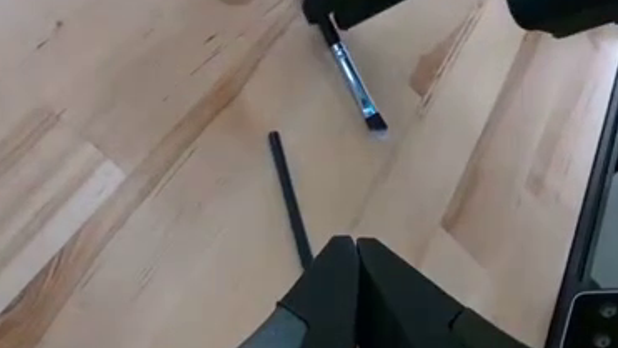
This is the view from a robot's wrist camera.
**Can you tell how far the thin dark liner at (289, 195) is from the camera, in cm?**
23.6

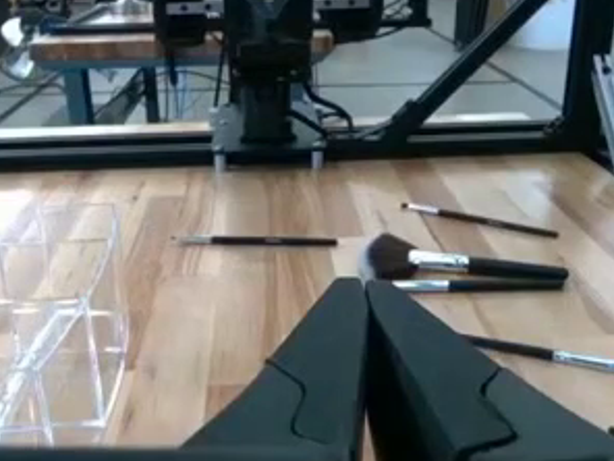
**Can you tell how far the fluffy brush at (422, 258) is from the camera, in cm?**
50.9

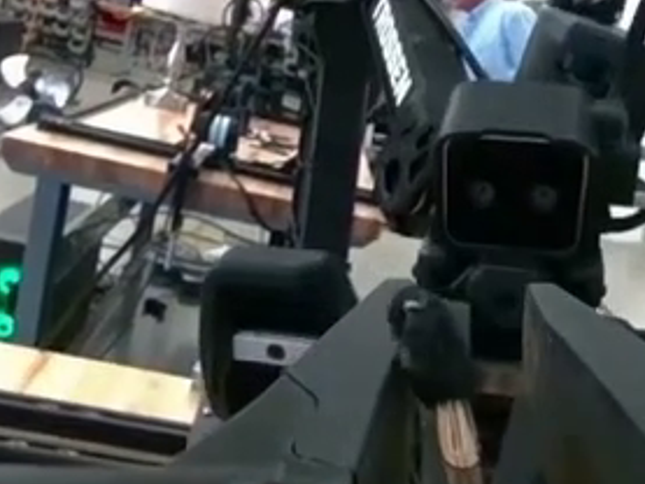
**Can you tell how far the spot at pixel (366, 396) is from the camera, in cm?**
7.1

